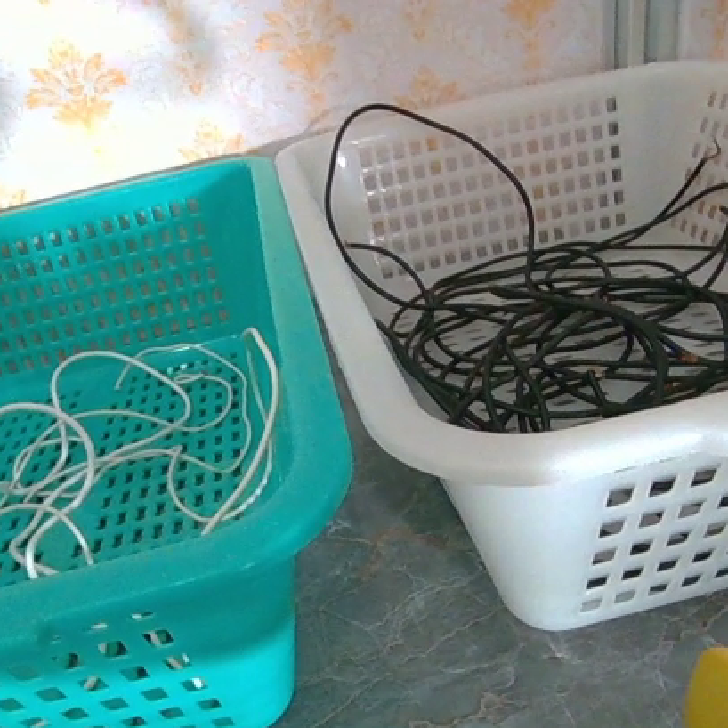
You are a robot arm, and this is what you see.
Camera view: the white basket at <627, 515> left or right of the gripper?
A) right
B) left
A
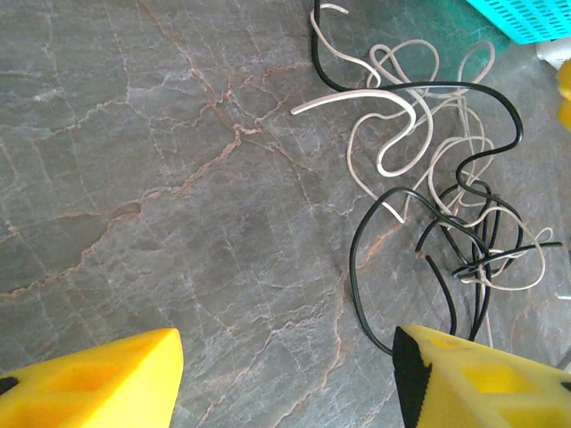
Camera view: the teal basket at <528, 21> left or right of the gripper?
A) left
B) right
B
